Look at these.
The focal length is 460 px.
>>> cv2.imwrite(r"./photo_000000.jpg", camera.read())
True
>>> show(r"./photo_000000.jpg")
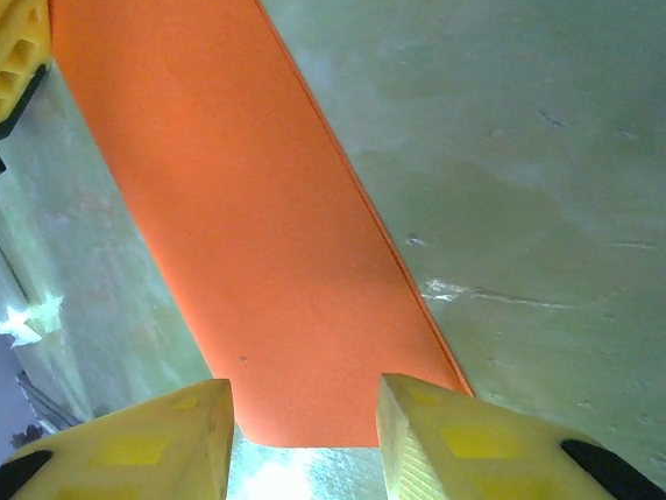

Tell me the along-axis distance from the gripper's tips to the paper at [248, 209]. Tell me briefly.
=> About 0.044 meters, forward only.
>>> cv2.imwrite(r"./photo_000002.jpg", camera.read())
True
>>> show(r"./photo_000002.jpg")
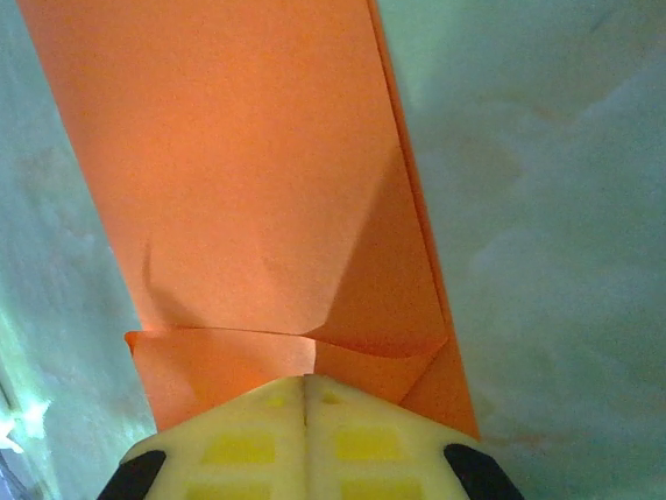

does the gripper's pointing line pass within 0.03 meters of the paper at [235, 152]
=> no
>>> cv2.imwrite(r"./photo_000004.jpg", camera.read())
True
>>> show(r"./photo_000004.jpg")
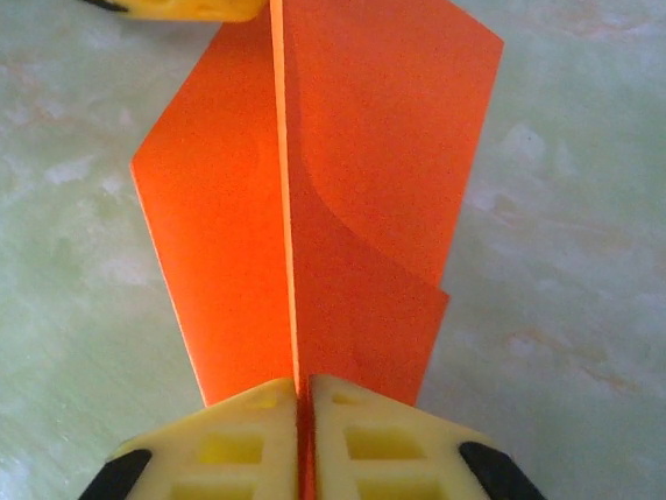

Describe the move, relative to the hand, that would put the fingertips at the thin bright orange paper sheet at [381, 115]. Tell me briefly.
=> Should be 0.025 meters right, 0.041 meters up and 0.078 meters forward.
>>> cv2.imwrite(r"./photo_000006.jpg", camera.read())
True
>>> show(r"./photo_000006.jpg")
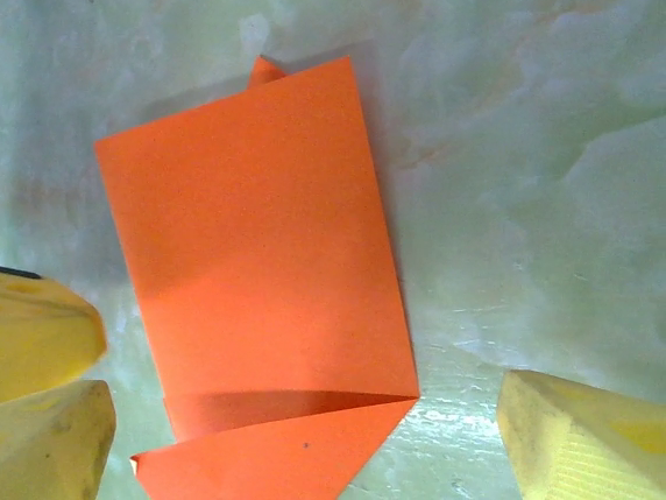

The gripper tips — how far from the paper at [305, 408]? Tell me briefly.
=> 0.057 meters away.
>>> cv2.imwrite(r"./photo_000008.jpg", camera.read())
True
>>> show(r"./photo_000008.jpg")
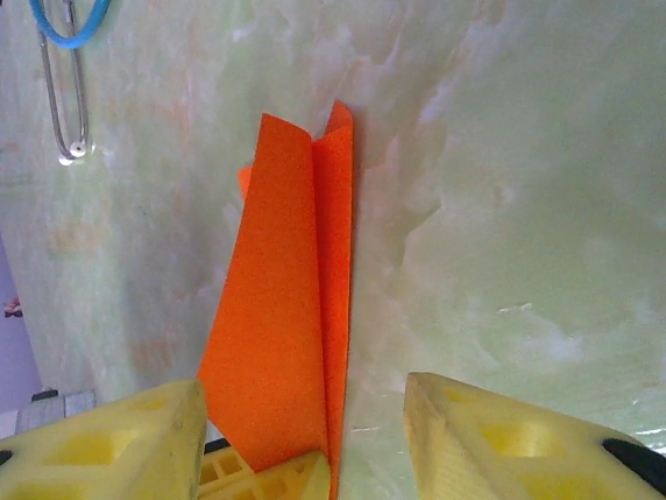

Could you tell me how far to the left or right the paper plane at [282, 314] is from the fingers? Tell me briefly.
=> Looks like 0.007 meters left.
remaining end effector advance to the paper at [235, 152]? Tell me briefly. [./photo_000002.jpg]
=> 0.014 meters more.
